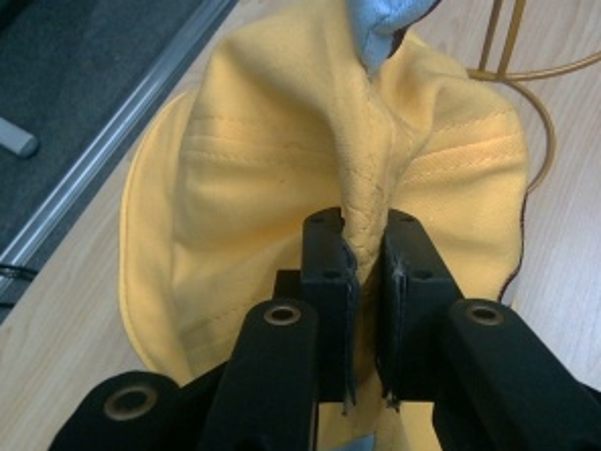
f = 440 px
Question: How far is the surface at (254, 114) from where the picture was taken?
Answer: Maybe 0.136 meters.

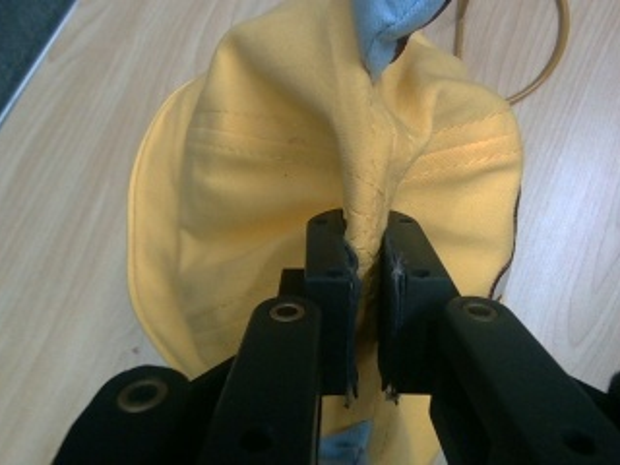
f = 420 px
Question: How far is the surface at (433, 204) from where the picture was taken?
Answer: Maybe 0.140 meters.

